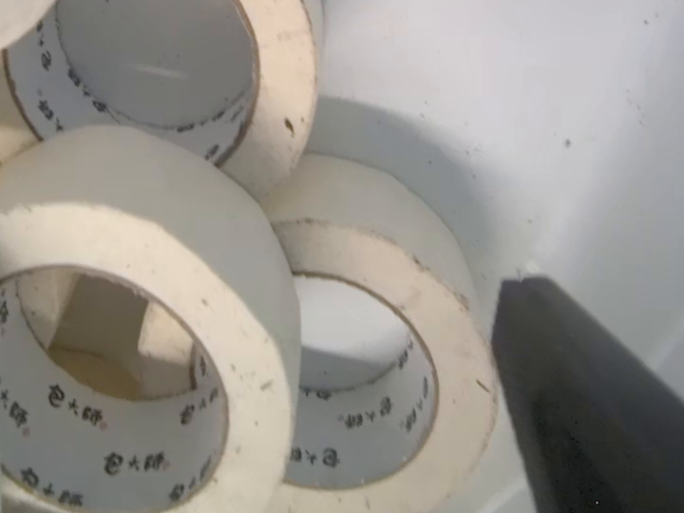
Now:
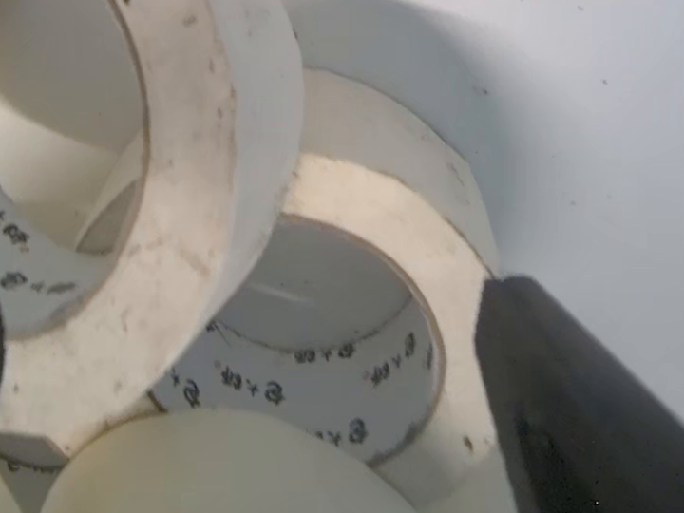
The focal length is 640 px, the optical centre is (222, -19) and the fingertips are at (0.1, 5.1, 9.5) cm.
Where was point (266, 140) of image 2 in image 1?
out of view
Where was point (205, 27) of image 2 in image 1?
out of view
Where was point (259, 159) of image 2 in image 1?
out of view
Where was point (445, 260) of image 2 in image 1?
out of view
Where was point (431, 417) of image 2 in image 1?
[255, 107]
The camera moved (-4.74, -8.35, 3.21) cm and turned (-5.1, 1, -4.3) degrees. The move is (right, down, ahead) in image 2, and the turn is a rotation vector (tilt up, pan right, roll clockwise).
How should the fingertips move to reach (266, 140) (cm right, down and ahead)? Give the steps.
In image 1: out of view, so can't triangulate
Depth ≈ 12.0 cm
Right of the camera ≈ 0.8 cm
Down from the camera ≈ 2.8 cm
Offset = (right, down, depth) - fingertips = (0.8, 2.8, 12.0) - (0.1, 5.1, 9.5) = (0.7, -2.3, 2.5) cm
Between the fingers? no
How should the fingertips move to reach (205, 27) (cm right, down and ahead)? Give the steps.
In image 1: out of view, so can't triangulate
Depth ≈ 10.8 cm
Right of the camera = (x - centre x) × depth / focal length = (205 - 222) × 10.8 / 640 = -0.3 cm
Down from the camera = (y - centre y) × depth / focal length = (27 - (-19)) × 10.8 / 640 = 0.8 cm
Offset = (right, down, depth) - fingertips = (-0.3, 0.8, 10.8) - (0.1, 5.1, 9.5) = (-0.4, -4.3, 1.3) cm
Between the fingers? no
